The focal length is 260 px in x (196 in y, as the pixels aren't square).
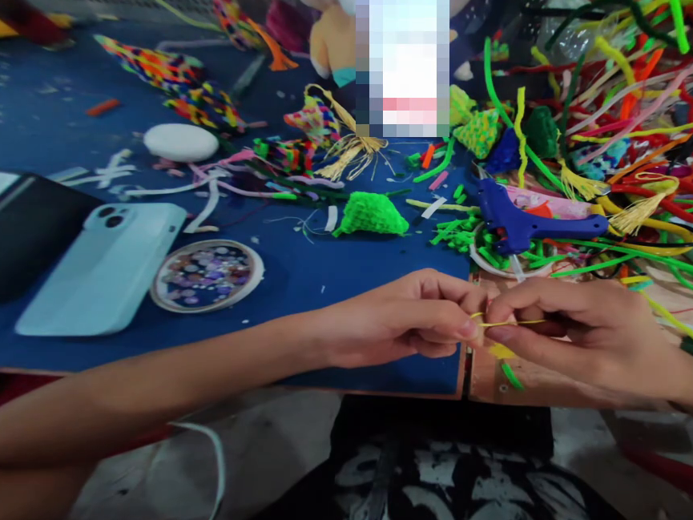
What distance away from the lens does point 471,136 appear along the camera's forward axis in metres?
0.259

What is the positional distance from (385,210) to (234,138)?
238mm

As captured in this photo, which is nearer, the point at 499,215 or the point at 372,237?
the point at 499,215

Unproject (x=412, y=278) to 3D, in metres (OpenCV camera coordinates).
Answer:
(0.037, 0.015, 0.151)

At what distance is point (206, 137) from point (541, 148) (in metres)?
0.353

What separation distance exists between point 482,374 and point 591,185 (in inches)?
10.65

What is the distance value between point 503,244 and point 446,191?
0.361 ft

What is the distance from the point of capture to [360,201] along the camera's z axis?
0.744ft

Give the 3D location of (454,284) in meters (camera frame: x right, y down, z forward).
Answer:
(0.058, 0.019, 0.135)

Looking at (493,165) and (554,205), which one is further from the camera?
(493,165)

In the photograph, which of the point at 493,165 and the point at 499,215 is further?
the point at 493,165

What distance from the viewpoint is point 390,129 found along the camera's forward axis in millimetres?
382

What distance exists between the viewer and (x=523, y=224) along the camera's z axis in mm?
192

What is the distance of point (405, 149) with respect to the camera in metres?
0.306

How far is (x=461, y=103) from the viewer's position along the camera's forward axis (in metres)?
0.262

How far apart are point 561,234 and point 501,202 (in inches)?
2.74

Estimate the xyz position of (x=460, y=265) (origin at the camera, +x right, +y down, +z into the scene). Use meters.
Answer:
(0.100, 0.006, 0.221)

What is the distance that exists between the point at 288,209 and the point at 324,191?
4.3cm

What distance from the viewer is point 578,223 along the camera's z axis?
0.570ft

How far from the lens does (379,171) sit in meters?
0.302

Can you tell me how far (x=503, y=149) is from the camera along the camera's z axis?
238 millimetres
